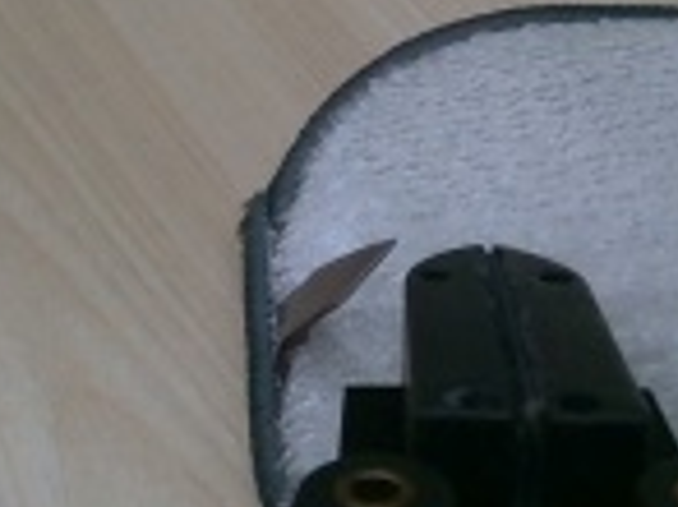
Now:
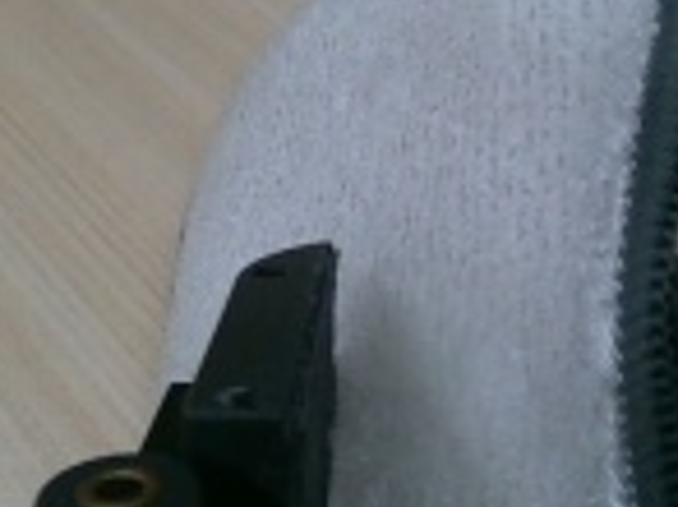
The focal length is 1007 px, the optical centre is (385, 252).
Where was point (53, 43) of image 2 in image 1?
out of view
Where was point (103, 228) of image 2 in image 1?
out of view
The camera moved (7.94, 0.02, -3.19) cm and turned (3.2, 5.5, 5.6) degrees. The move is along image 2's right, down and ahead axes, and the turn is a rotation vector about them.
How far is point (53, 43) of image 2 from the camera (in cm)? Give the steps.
In image 1: out of view, so can't triangulate
Depth by eye ≈ 19.8 cm
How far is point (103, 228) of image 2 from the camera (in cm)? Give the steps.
In image 1: out of view, so can't triangulate
Depth by eye ≈ 17.7 cm
